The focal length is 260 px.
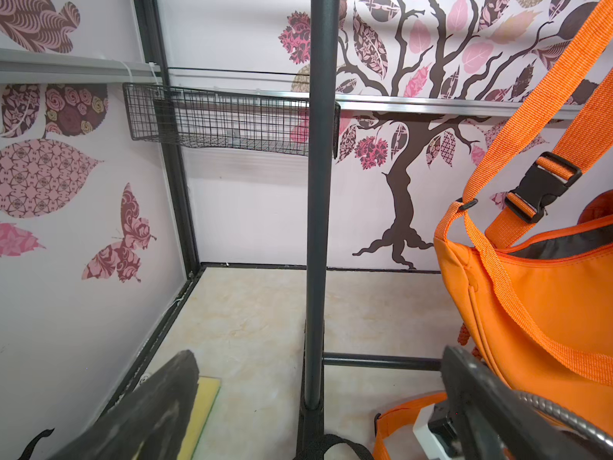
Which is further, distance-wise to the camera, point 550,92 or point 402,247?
point 402,247

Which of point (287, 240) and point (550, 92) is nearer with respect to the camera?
point (550, 92)

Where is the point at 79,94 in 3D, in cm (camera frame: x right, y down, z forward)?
(-33.1, -18.6, 38.2)

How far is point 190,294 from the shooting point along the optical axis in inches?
25.59

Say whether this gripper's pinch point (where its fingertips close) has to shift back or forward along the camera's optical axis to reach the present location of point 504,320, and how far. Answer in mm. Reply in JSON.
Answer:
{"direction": "forward", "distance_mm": 149}

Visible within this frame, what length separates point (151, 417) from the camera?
0.08 meters

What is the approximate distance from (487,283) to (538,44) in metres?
0.61

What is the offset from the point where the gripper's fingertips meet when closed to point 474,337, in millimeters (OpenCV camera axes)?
(164, 54, 158)

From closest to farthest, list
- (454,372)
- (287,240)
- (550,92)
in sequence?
(454,372), (550,92), (287,240)

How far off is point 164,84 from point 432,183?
0.67m

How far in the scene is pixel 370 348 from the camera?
0.51 metres

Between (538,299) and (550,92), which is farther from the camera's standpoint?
(538,299)

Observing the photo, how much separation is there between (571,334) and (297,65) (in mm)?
594

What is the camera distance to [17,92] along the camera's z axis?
0.999 ft

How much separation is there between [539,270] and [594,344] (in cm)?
7.3

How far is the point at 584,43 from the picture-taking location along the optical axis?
0.622ft

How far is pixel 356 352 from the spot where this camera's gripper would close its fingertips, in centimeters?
45.1

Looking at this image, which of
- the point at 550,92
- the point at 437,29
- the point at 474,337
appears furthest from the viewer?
the point at 437,29

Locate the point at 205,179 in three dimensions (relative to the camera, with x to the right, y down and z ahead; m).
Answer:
(-0.253, -0.121, 0.655)

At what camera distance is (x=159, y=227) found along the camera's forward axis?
0.59 m

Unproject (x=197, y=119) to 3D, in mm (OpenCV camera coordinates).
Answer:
(-247, -235, 587)

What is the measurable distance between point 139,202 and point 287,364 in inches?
16.34

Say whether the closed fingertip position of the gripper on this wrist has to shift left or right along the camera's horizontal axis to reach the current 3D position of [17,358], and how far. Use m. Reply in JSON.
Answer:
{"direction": "left", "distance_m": 0.353}

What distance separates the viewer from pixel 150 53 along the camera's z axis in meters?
0.51

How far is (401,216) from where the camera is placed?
71.0cm

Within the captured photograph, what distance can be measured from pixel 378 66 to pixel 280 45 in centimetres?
21.5

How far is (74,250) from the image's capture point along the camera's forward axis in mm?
394
